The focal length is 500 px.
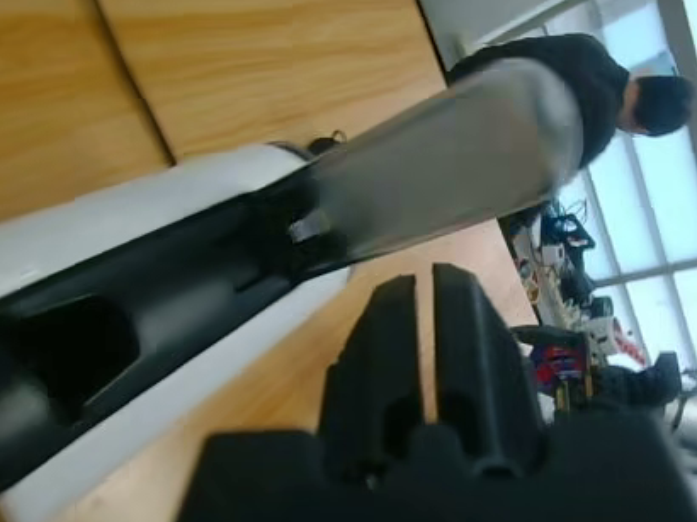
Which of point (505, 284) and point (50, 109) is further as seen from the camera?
point (505, 284)

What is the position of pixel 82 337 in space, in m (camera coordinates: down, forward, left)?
(0.026, 0.178, 0.088)

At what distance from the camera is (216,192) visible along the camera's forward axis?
0.242 m

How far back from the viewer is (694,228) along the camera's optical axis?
2.450m

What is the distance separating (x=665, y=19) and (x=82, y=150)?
8.379ft

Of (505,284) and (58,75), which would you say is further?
(505,284)

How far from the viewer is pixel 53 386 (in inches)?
6.57

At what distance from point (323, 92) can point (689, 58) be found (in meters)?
2.261

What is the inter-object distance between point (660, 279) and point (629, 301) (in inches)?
8.36

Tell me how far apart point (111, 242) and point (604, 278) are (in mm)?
3034

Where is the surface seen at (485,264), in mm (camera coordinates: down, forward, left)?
(5, 895, -246)

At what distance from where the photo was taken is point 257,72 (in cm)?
58.7

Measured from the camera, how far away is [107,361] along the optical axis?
180 mm

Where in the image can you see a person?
(589, 70)

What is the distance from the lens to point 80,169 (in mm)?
422

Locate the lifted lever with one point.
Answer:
[436,162]

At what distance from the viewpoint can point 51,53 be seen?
16.84 inches

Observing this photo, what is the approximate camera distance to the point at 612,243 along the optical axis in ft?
8.878

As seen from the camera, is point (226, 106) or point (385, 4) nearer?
point (226, 106)
